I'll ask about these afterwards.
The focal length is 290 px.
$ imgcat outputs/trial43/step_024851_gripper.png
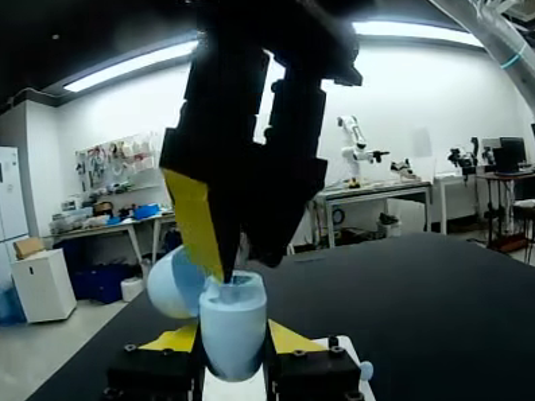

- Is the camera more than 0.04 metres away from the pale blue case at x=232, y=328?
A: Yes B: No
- A
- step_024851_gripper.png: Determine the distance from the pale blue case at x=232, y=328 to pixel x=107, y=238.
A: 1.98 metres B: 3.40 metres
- B
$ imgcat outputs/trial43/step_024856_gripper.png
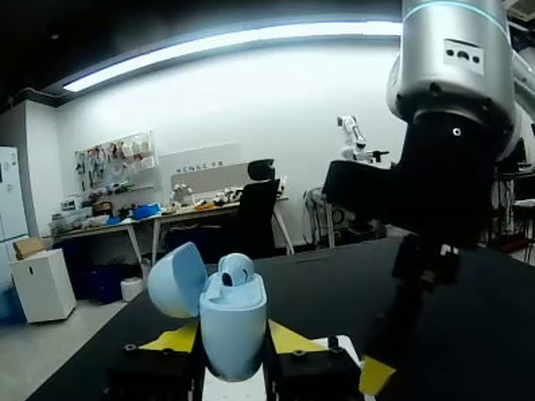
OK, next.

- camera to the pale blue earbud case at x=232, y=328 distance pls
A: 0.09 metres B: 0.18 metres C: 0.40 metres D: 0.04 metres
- A
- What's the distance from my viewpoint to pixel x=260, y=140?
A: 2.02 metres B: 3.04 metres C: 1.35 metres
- B
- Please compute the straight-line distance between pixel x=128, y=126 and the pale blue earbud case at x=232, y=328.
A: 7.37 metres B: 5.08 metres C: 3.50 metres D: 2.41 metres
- C
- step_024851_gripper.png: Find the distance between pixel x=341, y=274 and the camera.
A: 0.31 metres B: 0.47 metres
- B
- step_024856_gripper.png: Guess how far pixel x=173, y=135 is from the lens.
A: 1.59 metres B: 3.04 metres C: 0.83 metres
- B
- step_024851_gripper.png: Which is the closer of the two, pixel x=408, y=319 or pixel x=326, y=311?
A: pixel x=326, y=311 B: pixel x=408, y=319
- B
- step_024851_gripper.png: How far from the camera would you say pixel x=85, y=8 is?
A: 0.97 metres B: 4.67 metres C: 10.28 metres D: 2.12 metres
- D
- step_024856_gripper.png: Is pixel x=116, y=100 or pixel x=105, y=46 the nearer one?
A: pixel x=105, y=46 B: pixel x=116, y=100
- A
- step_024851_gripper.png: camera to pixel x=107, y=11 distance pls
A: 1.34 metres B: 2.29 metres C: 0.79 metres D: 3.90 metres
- B
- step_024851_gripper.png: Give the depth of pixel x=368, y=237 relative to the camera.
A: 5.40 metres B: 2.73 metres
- B
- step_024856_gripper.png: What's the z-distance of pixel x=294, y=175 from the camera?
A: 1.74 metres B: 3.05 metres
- B
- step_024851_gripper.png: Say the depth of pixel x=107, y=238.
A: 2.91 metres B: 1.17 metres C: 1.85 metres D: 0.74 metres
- A
